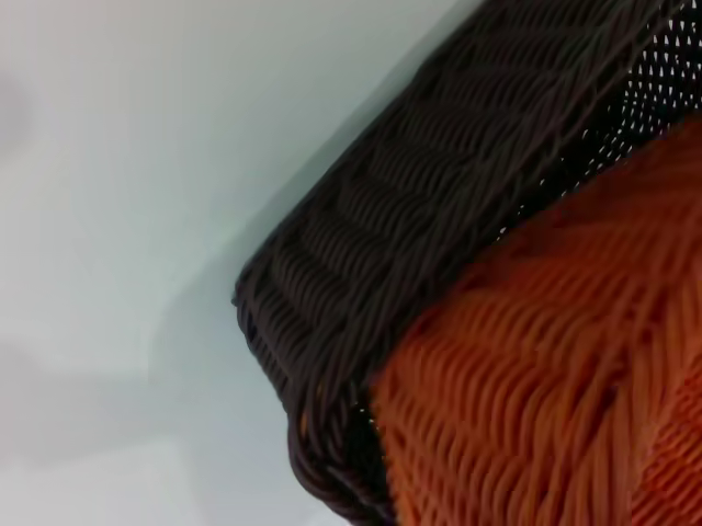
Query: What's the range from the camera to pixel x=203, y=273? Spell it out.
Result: Twenty-seven centimetres.
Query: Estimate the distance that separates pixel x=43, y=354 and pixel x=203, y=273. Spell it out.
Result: Six centimetres.
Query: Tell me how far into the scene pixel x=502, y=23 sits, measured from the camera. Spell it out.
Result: Twenty-seven centimetres.
